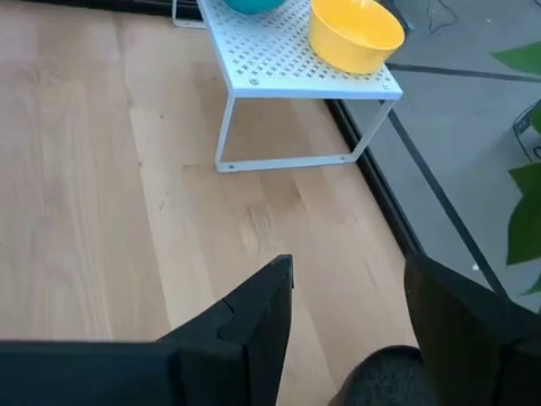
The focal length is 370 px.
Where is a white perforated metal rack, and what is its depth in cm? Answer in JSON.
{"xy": [272, 67], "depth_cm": 39.2}
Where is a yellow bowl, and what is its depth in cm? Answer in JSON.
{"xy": [355, 28], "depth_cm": 46.2}
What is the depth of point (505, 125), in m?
2.55
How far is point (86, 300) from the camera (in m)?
0.33
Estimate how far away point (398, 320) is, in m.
0.43
